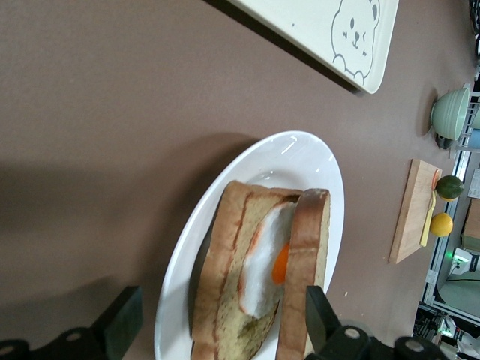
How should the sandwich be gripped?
Hold both pieces of bread together gently so the filling doesn't slip out.
Fingertips: closer than 1 inch to the egg slice at 264,262? (Y/N)
N
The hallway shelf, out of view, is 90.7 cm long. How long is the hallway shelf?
The hallway shelf is 90.7 cm long.
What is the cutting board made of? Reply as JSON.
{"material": "wood"}
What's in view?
Plate, egg sandwich, bear tray, cutting board, lemon, green bowls, black gripper
